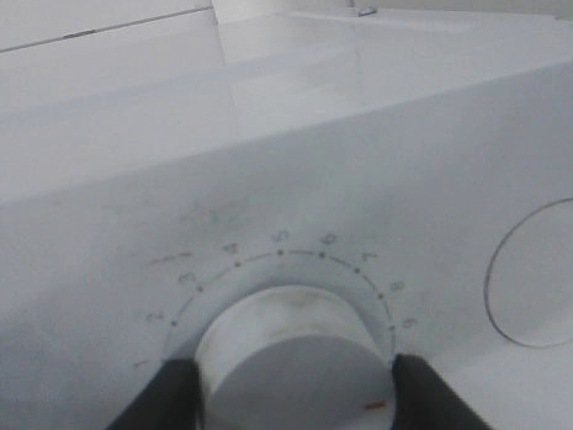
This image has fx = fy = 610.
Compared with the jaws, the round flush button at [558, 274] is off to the right.
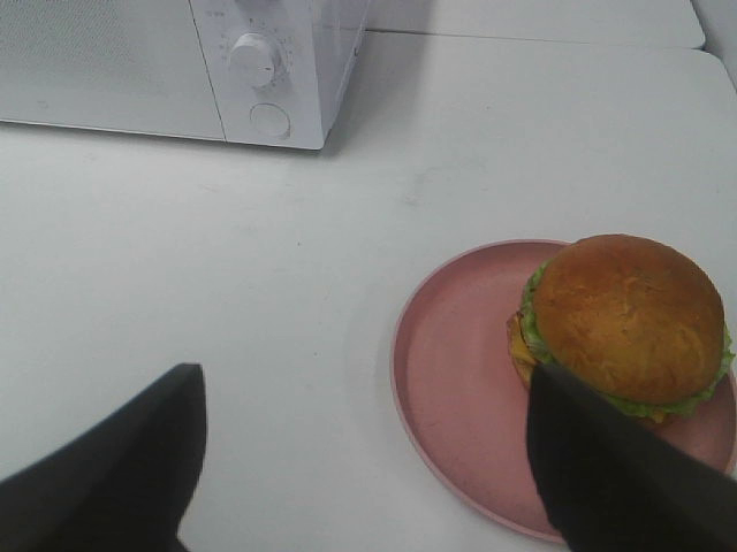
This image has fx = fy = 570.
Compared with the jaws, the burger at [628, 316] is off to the right.
